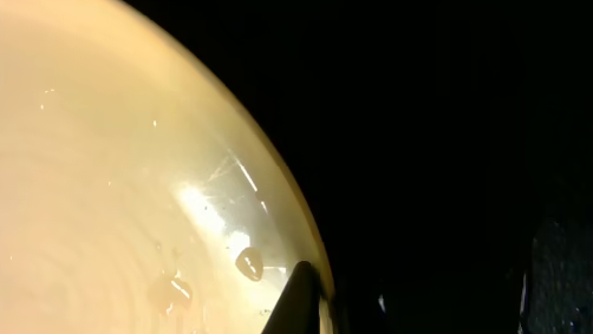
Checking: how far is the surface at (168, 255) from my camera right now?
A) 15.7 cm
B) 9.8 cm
B) 9.8 cm
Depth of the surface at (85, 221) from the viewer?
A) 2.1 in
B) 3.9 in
B) 3.9 in
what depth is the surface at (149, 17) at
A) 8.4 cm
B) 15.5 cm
A) 8.4 cm
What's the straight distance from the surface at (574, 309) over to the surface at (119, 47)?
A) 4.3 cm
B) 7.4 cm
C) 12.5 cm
C) 12.5 cm
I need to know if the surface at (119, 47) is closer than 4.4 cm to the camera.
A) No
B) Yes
A) No
